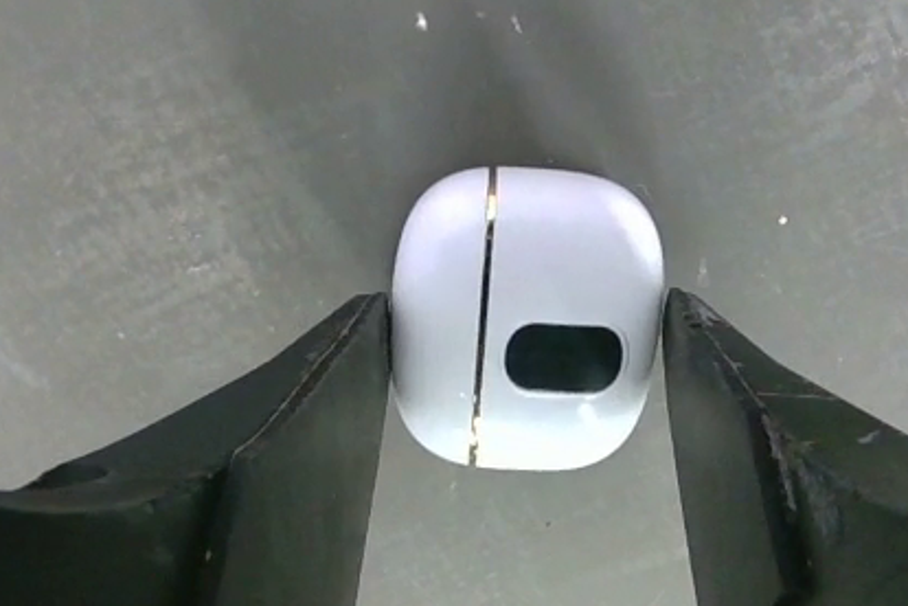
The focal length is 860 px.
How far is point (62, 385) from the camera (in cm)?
16.5
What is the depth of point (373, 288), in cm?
15.9
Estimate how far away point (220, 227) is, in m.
0.154
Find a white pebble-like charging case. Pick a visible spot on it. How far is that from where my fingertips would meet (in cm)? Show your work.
Where the fingertips would meet: pixel (523, 316), depth ≈ 14.9 cm
White pebble-like charging case: pixel (551, 273), depth ≈ 13.5 cm
Ahead = object depth - fingertip depth = 13.5 - 14.9 = -1.4 cm
Right of the fingertips ≈ 0.4 cm
Down from the fingertips ≈ -0.8 cm
Total distance = sqrt(ahead^2 + right^2 + down^2) = sqrt((-1.4)^2 + 0.4^2 + (-0.8)^2) = 1.7 cm
